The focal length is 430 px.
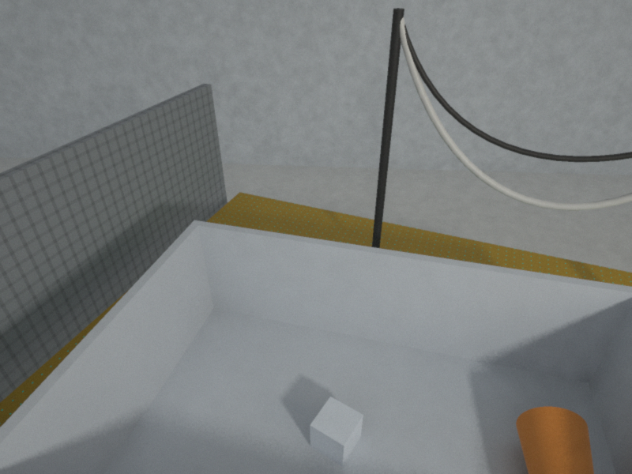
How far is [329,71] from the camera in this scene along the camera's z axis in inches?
102.18

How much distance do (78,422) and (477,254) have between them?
718mm

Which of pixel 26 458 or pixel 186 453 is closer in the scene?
pixel 26 458

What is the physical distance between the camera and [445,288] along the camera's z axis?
57.3 cm

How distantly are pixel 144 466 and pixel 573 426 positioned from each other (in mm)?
489

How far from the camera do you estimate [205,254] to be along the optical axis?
2.150 feet

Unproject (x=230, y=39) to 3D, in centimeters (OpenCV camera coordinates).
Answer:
(-50.9, -117.6, 253.0)

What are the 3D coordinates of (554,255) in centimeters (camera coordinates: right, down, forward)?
(118.7, 9.2, 211.5)

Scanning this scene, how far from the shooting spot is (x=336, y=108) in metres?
2.722

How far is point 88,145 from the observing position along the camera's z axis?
68.0 cm

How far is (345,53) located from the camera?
253.0cm

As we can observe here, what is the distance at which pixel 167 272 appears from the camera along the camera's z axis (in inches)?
22.19

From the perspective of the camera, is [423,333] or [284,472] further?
[423,333]

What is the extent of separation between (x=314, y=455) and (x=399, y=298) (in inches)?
9.10

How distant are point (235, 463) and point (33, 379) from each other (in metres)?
0.330

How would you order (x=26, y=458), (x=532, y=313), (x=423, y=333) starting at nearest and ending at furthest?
(x=26, y=458) < (x=532, y=313) < (x=423, y=333)

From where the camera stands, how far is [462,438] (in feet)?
1.742

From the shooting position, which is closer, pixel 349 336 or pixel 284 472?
pixel 284 472

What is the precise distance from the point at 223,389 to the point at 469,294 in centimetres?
36.0

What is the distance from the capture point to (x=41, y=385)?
400 millimetres

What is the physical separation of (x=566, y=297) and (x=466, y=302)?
0.119m

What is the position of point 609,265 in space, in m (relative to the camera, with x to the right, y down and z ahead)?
(1.415, 0.135, 2.053)

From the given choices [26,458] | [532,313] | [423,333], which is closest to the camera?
[26,458]
